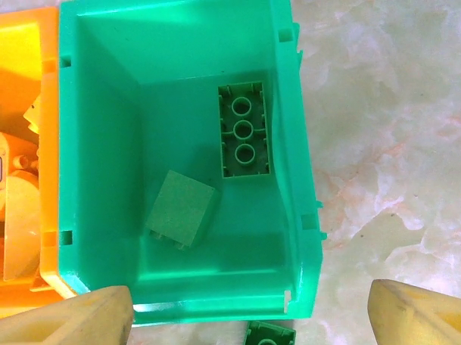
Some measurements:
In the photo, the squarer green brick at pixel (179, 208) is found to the left of the gripper.
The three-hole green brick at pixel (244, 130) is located 0.127 metres from the end effector's fingertips.
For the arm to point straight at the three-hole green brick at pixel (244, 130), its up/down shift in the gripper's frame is 0.021 metres up.
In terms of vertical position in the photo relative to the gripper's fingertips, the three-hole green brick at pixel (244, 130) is further up.
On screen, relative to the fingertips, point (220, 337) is lower.
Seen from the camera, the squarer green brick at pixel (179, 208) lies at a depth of 0.180 metres.
